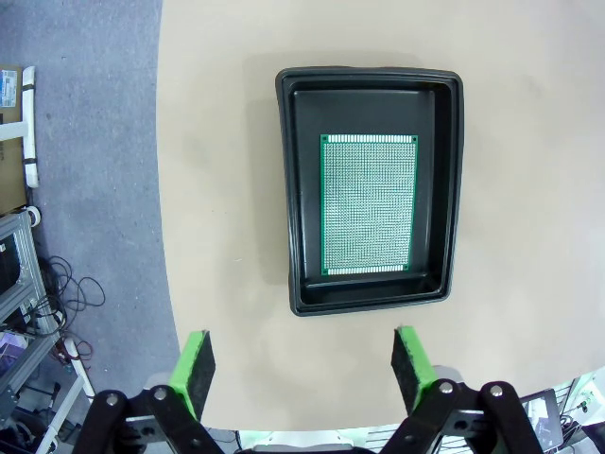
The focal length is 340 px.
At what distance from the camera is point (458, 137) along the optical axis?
0.761 feet

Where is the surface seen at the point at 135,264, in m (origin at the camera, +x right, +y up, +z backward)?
(-0.652, -0.130, -1.219)

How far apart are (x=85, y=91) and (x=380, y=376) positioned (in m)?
1.260

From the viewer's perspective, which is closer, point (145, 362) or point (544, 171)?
point (544, 171)

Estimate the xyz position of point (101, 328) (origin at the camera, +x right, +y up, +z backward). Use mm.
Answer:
(-912, -442, -1316)

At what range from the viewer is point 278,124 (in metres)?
0.250

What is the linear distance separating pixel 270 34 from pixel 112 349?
1.588 meters

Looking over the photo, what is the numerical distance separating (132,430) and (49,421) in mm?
2197

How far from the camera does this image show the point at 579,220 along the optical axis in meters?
0.296

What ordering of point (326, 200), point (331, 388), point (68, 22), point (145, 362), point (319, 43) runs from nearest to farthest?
point (319, 43), point (326, 200), point (331, 388), point (68, 22), point (145, 362)

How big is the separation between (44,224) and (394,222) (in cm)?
143.3

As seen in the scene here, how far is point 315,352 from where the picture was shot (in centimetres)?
32.5

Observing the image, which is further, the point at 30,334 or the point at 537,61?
the point at 30,334

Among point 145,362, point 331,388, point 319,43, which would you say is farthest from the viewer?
point 145,362

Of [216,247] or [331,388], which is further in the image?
[331,388]

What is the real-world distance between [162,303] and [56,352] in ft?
2.555

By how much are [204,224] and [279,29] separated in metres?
0.166

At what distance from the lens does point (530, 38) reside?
230 millimetres

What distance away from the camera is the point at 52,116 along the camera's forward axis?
99.0 cm

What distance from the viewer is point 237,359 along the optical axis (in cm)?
32.3

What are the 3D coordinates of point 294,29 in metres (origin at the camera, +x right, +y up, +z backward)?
(-0.006, 0.152, -0.226)

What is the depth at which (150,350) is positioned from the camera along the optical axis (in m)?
1.364

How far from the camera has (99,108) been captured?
1004 millimetres
